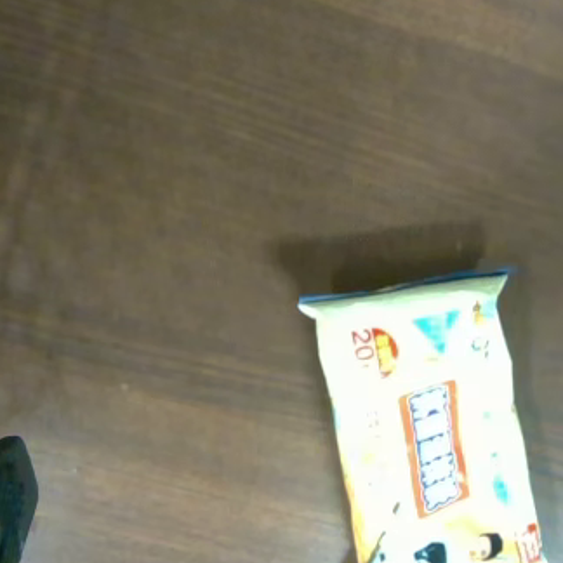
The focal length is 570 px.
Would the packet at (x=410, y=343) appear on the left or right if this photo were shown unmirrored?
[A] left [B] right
[B] right

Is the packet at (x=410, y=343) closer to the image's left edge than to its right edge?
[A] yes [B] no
[B] no

